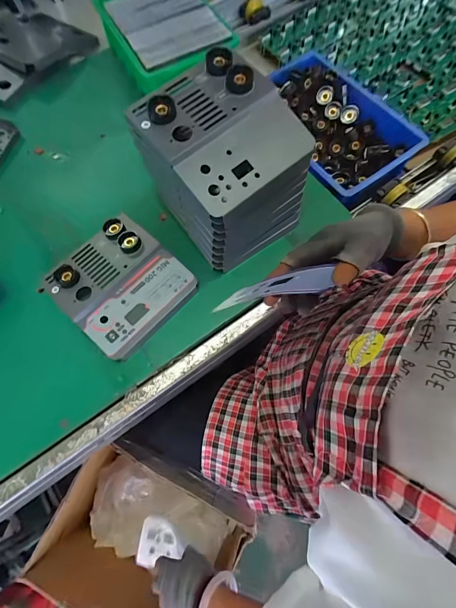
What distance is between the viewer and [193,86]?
1.121 feet

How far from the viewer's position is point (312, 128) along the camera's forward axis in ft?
1.860

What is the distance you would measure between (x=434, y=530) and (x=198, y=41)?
0.670 meters

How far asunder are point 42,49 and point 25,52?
1.60 inches

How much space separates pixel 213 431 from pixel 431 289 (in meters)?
0.356

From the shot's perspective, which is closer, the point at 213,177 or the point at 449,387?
the point at 449,387

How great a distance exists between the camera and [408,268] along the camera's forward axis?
289 millimetres

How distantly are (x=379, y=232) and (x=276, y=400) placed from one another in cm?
25.9

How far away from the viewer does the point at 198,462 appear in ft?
1.722

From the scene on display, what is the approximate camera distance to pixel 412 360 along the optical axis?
0.771ft

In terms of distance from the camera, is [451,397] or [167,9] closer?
[451,397]

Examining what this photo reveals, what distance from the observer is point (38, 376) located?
1.436 feet

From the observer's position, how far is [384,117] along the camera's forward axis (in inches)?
22.12

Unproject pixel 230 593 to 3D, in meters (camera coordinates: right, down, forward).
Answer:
(0.003, 0.353, 0.367)

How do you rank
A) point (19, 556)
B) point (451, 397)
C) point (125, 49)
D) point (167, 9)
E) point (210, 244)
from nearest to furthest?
point (451, 397), point (210, 244), point (125, 49), point (167, 9), point (19, 556)

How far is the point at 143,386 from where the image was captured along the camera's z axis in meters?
0.391

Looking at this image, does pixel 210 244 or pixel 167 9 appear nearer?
pixel 210 244

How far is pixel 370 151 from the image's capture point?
55.1 centimetres

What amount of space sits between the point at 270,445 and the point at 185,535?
1.846 feet

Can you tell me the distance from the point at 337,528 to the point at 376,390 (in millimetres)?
101

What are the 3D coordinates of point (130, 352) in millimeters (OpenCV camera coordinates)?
(-127, 64, 391)

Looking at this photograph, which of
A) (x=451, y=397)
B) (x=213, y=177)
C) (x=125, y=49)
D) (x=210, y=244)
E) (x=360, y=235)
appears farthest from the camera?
(x=125, y=49)

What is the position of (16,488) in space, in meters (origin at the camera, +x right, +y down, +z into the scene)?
(-0.247, 0.216, 0.352)
